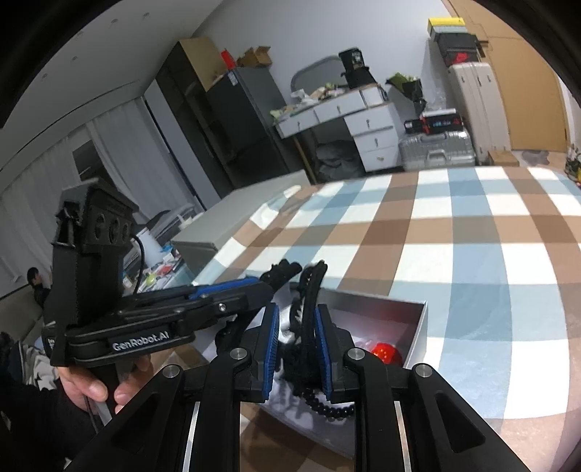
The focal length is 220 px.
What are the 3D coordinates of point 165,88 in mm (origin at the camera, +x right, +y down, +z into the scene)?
(-1693, -2124, 1931)

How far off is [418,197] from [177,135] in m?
3.126

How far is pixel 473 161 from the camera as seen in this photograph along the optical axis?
89.8 centimetres

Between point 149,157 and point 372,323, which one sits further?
point 149,157

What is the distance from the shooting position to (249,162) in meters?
2.104

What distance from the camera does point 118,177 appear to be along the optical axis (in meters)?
2.303

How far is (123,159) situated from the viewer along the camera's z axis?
2.322m

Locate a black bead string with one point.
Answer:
(327,410)

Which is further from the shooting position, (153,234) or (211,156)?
(211,156)

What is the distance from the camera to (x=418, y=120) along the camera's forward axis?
109.2 centimetres

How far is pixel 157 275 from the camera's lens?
902mm

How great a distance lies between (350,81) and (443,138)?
78.9cm

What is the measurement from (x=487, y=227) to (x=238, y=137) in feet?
7.273

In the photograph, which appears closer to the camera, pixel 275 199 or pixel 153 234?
pixel 275 199

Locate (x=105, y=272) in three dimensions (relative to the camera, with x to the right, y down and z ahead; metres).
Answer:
(-0.129, 0.014, 0.111)

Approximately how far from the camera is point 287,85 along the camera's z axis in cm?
179.6

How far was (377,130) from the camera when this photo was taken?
1339 millimetres

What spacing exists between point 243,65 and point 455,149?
2080 mm
